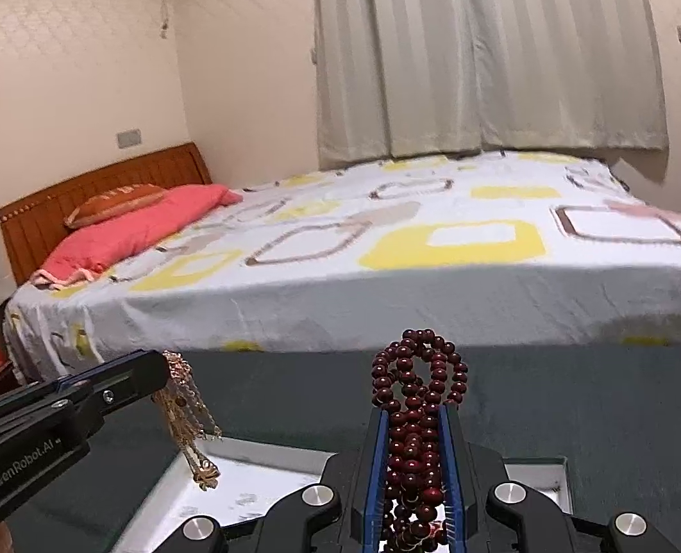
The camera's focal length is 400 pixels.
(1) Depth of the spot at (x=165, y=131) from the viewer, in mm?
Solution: Estimated at 2059 millimetres.
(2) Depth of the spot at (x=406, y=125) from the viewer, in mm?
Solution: Estimated at 1709 millimetres.
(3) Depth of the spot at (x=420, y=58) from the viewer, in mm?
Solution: Estimated at 1563 millimetres.
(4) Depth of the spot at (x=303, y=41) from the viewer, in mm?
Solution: Estimated at 1801 millimetres.
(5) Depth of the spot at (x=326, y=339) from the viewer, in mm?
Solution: Estimated at 540 millimetres.
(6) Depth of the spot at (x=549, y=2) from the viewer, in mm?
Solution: Estimated at 1232 millimetres.
